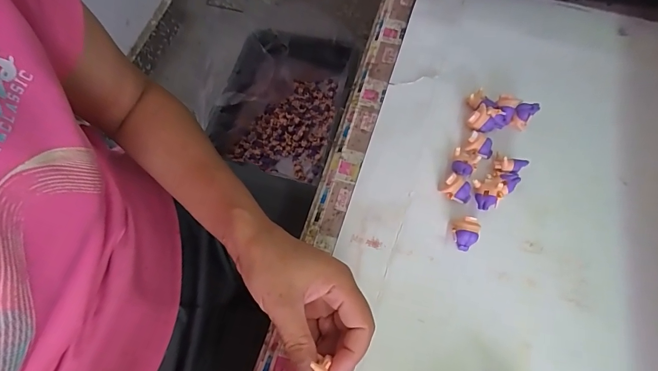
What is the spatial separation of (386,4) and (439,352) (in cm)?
41.1

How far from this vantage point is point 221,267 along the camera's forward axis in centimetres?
43.0

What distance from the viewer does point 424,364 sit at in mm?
309

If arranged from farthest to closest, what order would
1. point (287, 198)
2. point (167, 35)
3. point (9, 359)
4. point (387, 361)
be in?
point (167, 35) → point (287, 198) → point (387, 361) → point (9, 359)

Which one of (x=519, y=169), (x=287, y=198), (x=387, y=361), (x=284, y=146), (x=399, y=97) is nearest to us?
(x=387, y=361)

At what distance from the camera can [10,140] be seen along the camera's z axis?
20.4 centimetres

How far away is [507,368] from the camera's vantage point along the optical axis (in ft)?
1.01

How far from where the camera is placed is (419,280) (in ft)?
1.10

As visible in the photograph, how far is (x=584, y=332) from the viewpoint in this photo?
321 millimetres

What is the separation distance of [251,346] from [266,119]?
79.1cm

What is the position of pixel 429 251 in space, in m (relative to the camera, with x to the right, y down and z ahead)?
(0.093, 0.061, 0.348)

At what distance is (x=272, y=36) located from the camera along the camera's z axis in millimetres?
1073

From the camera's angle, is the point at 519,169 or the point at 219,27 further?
the point at 219,27

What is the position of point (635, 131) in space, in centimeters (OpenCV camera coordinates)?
(33.7, -6.0, 41.3)

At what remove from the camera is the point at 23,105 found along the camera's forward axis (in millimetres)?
210

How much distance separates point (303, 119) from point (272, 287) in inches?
37.47

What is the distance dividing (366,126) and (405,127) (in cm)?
4.1

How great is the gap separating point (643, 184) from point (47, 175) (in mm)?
519

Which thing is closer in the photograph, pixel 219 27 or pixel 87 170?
pixel 87 170

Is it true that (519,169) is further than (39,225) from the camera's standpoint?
Yes

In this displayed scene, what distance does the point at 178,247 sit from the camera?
0.39 meters

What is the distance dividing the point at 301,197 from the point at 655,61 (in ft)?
1.45

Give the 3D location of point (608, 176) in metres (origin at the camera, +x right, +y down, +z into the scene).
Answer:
(0.293, -0.010, 0.393)
